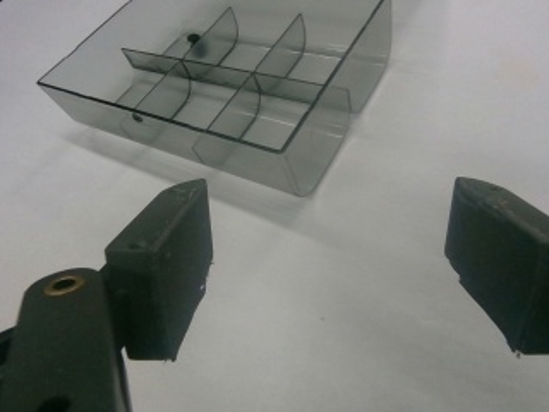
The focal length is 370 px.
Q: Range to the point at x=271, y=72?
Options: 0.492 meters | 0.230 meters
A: 0.230 meters
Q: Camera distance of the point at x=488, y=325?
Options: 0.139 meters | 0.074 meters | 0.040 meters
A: 0.139 meters
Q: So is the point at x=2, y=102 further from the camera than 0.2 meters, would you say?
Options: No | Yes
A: Yes
